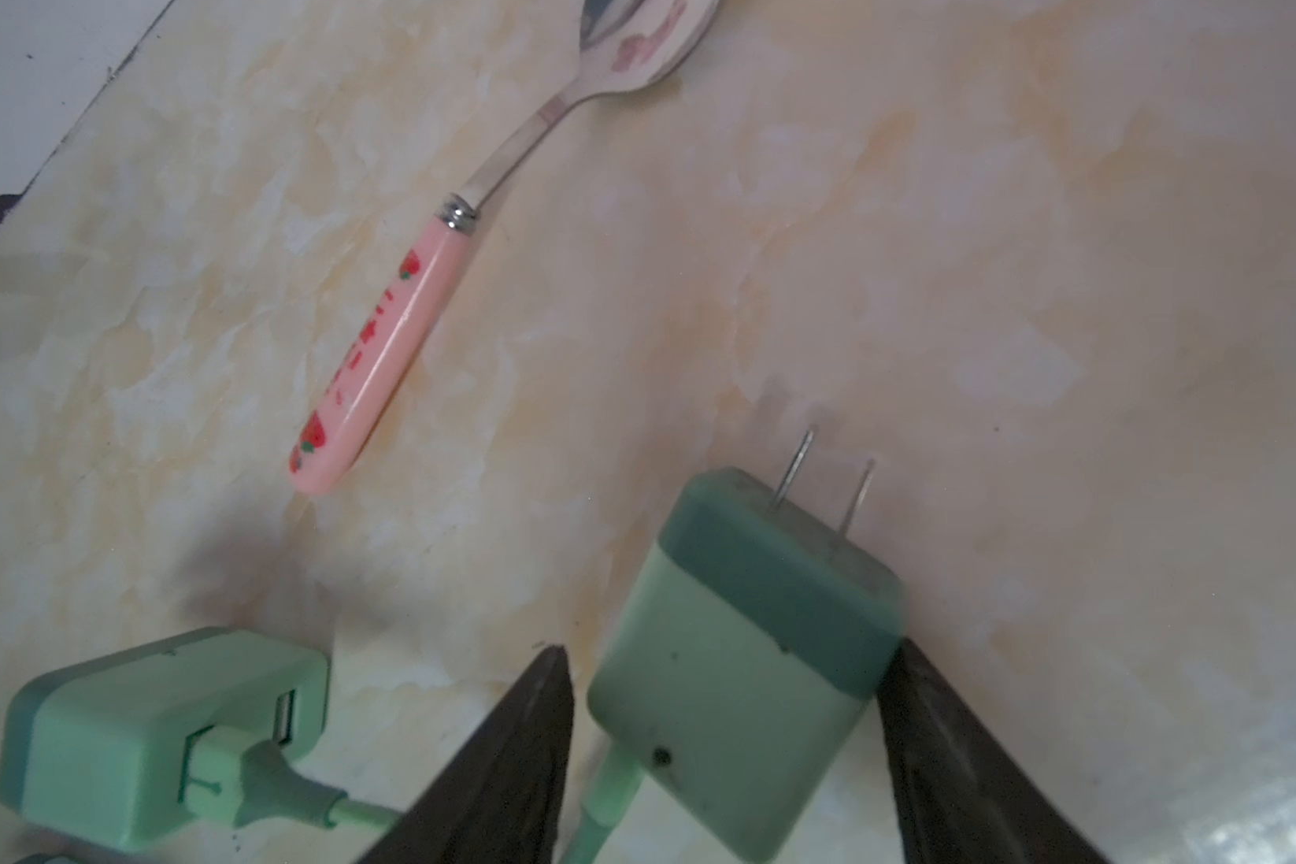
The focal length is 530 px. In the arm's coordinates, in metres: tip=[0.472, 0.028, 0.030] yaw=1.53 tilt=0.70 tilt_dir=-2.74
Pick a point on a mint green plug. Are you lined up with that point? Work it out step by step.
Mint green plug: pixel (161, 738)
Spot straight below the gripper: (730, 675)
Offset right in the picture ≈ -0.118 m
Offset up in the picture ≈ -0.020 m
Picture right, in the arm's axes = (cos(yaw), sin(yaw)) = (cos(1.53), sin(1.53)) = (0.041, 0.999)
Picture up, in the arm's axes = (-sin(yaw), cos(yaw)) = (-0.999, 0.041)
Move = offset right × picture right + offset up × picture up = -0.118 × (0.041, 0.999) + (-0.020) × (-0.999, 0.041) = (0.015, -0.119) m
Goal = tip + move = (0.472, 0.028) + (0.015, -0.119) = (0.487, -0.091) m
Distance to move = √(0.015² + (-0.119)²) = 0.120 m
Lined up (within 0.02 m)? 0.120 ≥ 0.02, so no
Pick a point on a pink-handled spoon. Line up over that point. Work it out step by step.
Pink-handled spoon: pixel (416, 329)
Spot straight below the gripper: (730, 675)
Offset right in the picture ≈ -0.086 m
Offset up in the picture ≈ 0.066 m
Picture right, in the arm's axes = (cos(yaw), sin(yaw)) = (cos(1.53), sin(1.53)) = (0.041, 0.999)
Picture up, in the arm's axes = (-sin(yaw), cos(yaw)) = (-0.999, 0.041)
Move = offset right × picture right + offset up × picture up = -0.086 × (0.041, 0.999) + 0.066 × (-0.999, 0.041) = (-0.069, -0.083) m
Goal = tip + move = (0.472, 0.028) + (-0.069, -0.083) = (0.403, -0.055) m
Distance to move = √((-0.069)² + (-0.083)²) = 0.108 m
Lined up before the move (within 0.02 m)? 0.108 ≥ 0.02, so no
